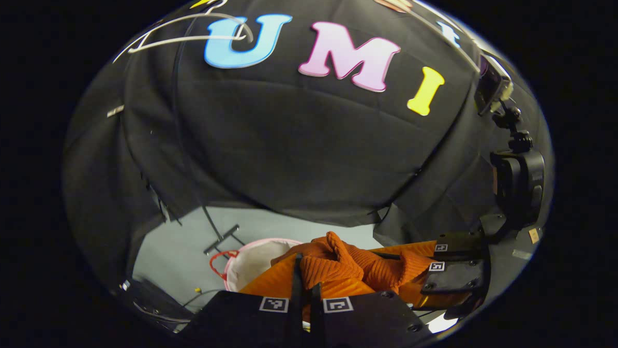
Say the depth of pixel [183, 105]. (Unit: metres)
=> roughly 0.509 m
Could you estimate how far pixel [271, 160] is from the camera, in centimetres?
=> roughly 79.5 cm
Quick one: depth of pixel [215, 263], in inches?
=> roughly 26.6 in
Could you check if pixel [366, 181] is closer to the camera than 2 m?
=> yep
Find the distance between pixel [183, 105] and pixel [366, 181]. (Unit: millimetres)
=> roughly 1050 mm
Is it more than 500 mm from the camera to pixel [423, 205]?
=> yep
